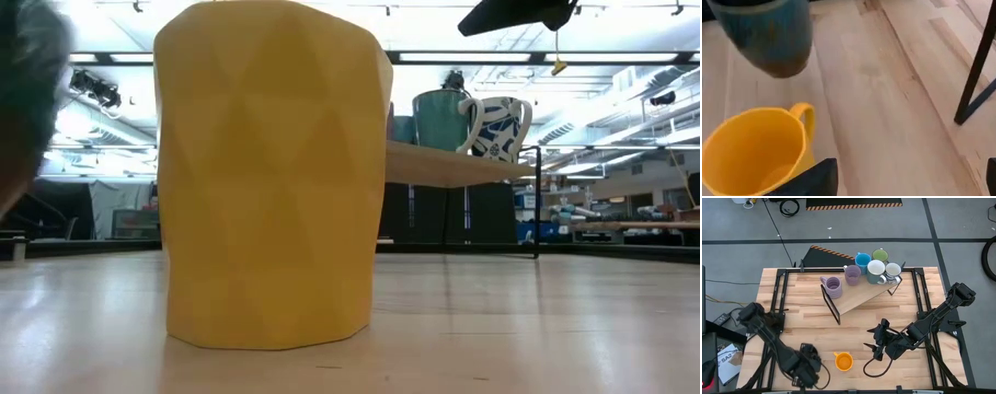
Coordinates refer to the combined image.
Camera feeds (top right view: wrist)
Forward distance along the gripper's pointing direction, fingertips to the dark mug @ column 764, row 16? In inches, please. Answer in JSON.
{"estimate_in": 7.7}
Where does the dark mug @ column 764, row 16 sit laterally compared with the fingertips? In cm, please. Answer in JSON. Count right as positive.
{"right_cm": -13.5}
